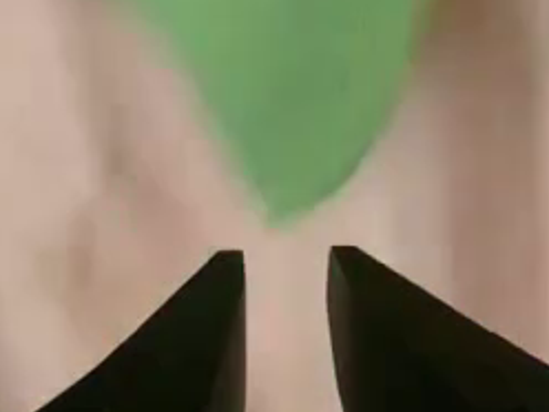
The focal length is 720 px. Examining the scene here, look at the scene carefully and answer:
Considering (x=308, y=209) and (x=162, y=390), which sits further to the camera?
(x=308, y=209)

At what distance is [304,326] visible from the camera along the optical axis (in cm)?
23.1

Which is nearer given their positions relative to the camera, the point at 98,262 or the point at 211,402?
the point at 211,402

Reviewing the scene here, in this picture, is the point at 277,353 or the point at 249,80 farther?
the point at 277,353

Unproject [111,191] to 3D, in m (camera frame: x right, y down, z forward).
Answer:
(-0.053, -0.005, 0.230)

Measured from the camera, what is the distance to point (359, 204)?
0.686 feet

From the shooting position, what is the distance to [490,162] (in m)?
0.195

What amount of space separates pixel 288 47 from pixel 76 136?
0.081 m

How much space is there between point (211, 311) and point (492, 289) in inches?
5.69

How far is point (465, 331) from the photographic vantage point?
0.079m

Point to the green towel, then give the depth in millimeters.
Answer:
(280, 171), 204 millimeters

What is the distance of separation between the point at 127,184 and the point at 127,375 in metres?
0.166

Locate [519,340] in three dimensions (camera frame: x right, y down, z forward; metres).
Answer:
(0.069, 0.038, 0.213)

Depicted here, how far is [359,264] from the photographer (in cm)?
10.0

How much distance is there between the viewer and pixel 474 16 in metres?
0.181

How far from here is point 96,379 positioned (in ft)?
0.215

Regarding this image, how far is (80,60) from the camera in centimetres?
21.4

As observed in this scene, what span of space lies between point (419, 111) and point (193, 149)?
0.067 meters
